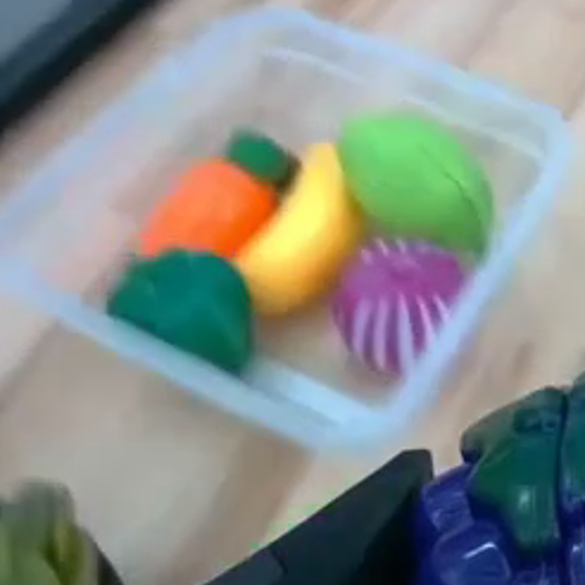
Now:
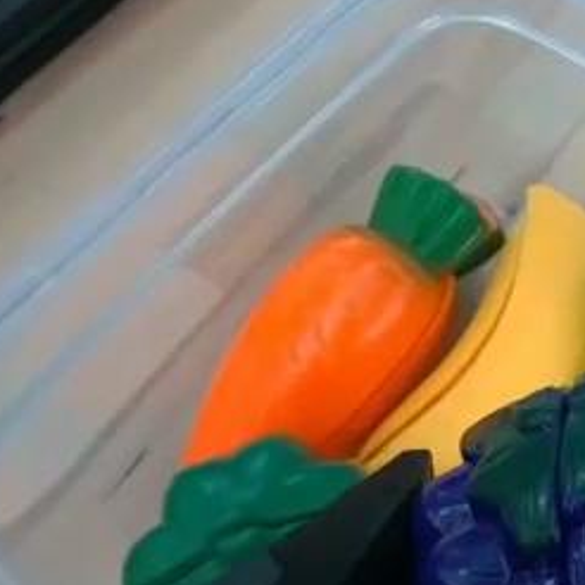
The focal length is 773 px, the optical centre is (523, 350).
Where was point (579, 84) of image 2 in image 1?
[357, 99]
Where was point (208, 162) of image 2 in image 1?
[133, 159]
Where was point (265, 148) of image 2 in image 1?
[167, 149]
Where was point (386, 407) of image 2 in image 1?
[239, 247]
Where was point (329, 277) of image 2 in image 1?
[203, 184]
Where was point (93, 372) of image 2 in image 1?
[73, 270]
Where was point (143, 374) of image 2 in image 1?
[103, 268]
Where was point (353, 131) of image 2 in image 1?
[220, 136]
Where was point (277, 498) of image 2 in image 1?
[179, 266]
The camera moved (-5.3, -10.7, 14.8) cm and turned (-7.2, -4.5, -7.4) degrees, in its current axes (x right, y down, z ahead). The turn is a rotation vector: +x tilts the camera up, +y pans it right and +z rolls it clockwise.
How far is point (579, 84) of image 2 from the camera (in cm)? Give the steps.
Same point in image 1: (357, 99)
Lens distortion: small
With the camera's turn undone = (357, 99) rotated by (7.2, 4.5, 7.4) degrees = (454, -26)
Parallax in x = 454 - 579 = -125 px
Pixels from centre = 454 - 523 = -69 px
Depth = (focal length × move right - pixels from centre × move ahead) / parallax = (773 × (-5.3) - (-69) × 14.8) / (-125) = (-4096.9 - (-1021.2)) / (-125) = -3075.7 / (-125) = 24.6 cm
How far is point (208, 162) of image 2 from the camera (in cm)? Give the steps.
Same point in image 1: (133, 159)
Lens distortion: small
With the camera's turn undone = (133, 159) rotated by (7.2, 4.5, 7.4) degrees = (225, 15)
Parallax in y = 15 - 162 = -147 px
Pixels from centre = 15 - 350 = -335 px
Depth = (focal length × move down - pixels from centre × move ahead) / parallax = (773 × (-10.7) - (-335) × 14.8) / (-147) = (-8271.1 - (-4958)) / (-147) = -3313.1 / (-147) = 22.5 cm
